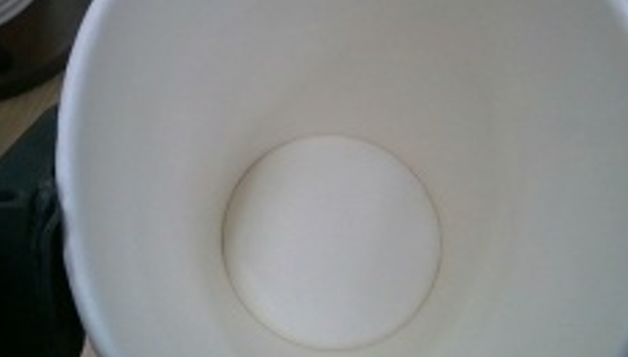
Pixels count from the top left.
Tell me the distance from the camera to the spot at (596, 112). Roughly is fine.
About 3 in.
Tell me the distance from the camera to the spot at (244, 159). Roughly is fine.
About 5 in.
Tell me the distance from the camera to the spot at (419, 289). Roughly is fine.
About 5 in.
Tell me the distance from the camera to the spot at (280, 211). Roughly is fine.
About 5 in.
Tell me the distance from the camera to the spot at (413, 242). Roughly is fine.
About 5 in.
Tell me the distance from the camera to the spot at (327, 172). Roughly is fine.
About 5 in.
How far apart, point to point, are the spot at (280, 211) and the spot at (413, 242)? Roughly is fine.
About 1 in.
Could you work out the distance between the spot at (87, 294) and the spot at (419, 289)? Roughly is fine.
About 3 in.
